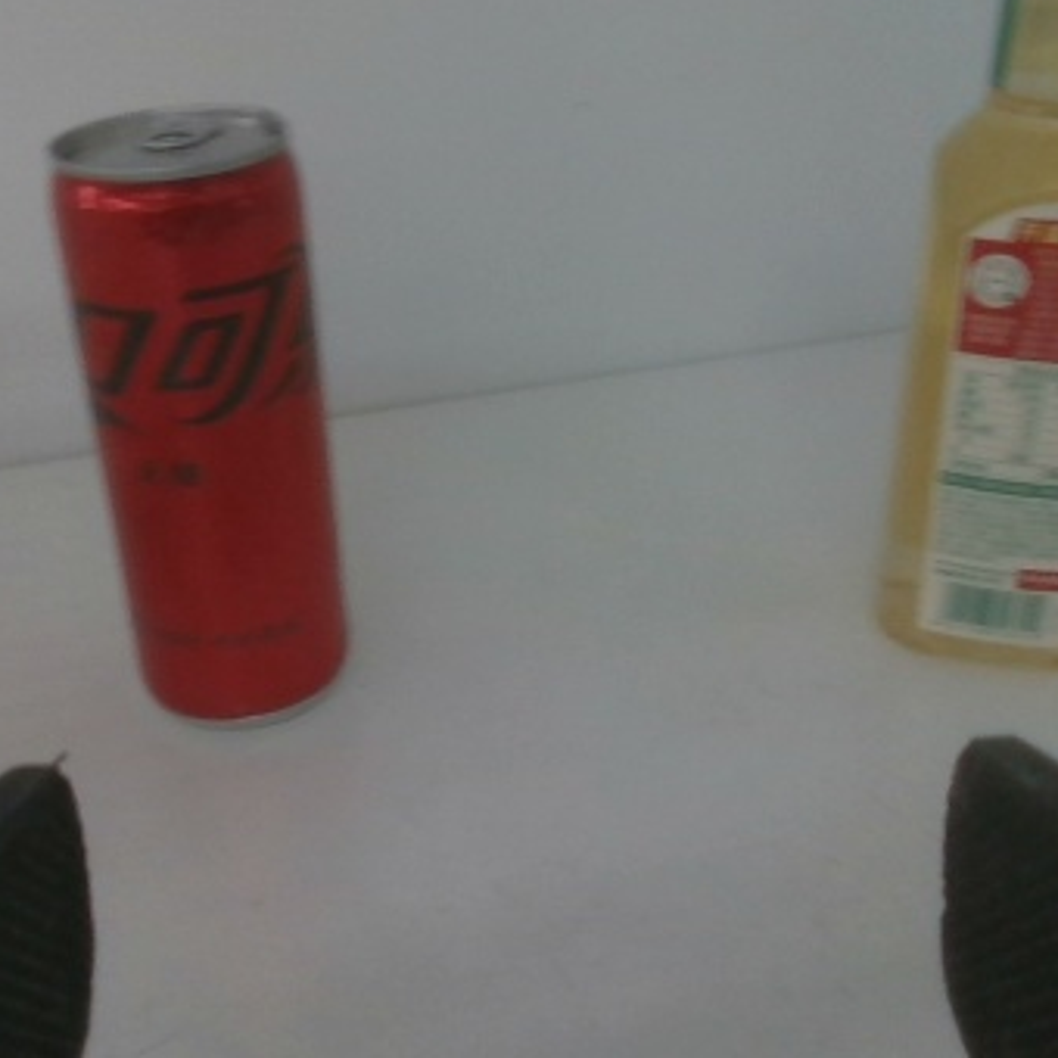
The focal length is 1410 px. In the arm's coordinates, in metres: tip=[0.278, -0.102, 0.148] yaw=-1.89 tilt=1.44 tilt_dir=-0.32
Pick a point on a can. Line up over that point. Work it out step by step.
Can: at (200, 412)
Where the gripper would land: below the image
Error right in the image ≈ -0.062 m
Error up in the image ≈ 0.203 m
Image right, in the arm's axes = (cos(yaw), sin(yaw)) = (cos(-1.89), sin(-1.89)) = (-0.314, -0.949)
Image up, in the arm's axes = (-sin(yaw), cos(yaw)) = (0.949, -0.314)
Move = error right × image right + error up × image up = -0.062 × (-0.314, -0.949) + 0.203 × (0.949, -0.314) = (0.212, -0.005) m
Target = tip + move = (0.278, -0.102) + (0.212, -0.005) = (0.490, -0.107) m
Length of the move = √(0.212² + (-0.005)²) = 0.212 m
Lined up already (within 0.02 m)? 0.212 ≥ 0.02, so no
